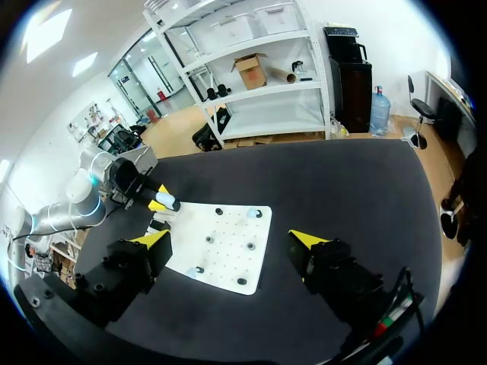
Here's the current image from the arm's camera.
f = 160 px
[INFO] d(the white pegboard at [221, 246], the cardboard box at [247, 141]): 1456 millimeters
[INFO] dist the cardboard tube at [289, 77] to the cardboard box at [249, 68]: 319 millimeters
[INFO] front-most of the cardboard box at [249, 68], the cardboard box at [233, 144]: the cardboard box at [249, 68]
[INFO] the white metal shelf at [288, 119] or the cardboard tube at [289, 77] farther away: the white metal shelf
